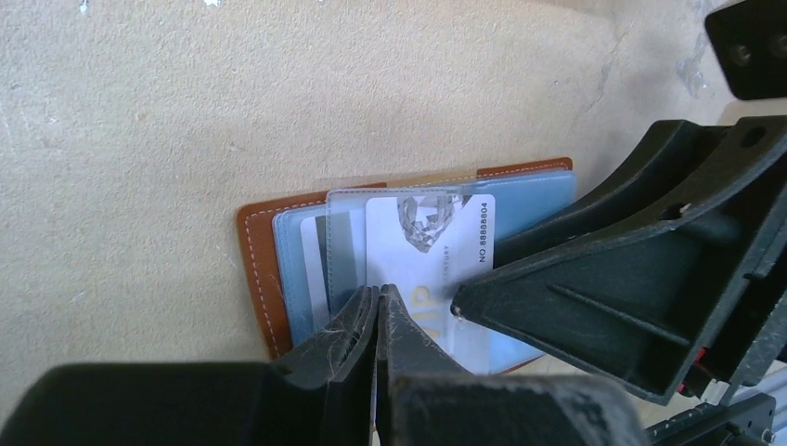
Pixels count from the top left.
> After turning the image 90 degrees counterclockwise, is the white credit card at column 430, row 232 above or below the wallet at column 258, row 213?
above
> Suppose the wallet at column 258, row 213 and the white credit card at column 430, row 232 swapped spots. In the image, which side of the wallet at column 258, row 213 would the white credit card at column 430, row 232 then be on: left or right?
left
